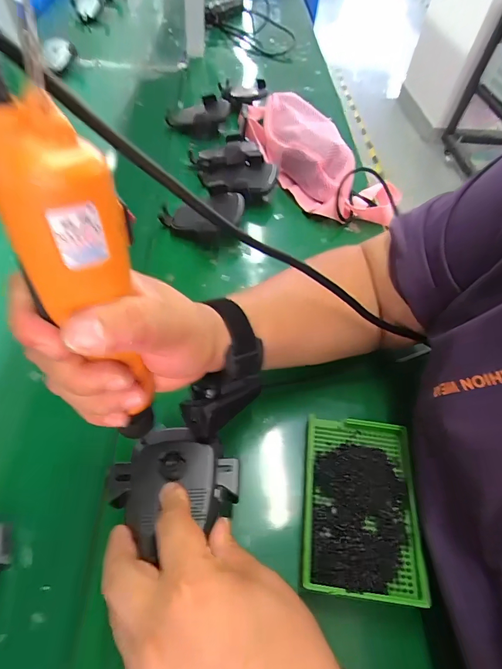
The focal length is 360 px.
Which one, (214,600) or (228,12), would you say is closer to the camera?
(214,600)

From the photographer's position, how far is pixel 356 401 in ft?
1.26

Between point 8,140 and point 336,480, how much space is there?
1.019ft

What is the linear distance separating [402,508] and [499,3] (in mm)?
2310

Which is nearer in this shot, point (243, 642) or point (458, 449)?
point (243, 642)

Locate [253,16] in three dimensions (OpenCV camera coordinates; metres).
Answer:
(0.006, -0.886, 1.014)

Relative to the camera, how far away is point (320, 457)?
1.076 feet

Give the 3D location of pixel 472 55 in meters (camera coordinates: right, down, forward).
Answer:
(1.062, -1.337, 1.745)

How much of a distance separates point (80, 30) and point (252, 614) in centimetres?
136.2

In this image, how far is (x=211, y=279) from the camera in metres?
0.47

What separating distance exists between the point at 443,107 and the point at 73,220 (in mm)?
2528

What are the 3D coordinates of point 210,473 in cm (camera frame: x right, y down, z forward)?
(-3.1, 10.6, 27.7)

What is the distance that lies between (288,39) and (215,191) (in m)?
0.75

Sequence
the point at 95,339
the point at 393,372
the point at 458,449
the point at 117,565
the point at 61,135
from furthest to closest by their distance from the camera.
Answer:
the point at 393,372 > the point at 458,449 > the point at 117,565 > the point at 95,339 > the point at 61,135

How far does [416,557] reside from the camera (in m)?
0.28

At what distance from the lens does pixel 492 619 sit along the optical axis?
21.0 cm

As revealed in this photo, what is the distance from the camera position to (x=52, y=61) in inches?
33.02

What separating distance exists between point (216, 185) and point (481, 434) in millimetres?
435

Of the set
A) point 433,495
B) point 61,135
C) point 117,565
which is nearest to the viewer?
point 61,135

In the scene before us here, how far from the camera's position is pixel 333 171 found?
1.821 feet

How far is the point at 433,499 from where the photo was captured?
0.922 ft

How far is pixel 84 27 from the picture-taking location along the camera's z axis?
1002 mm

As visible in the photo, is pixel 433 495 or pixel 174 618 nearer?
pixel 174 618
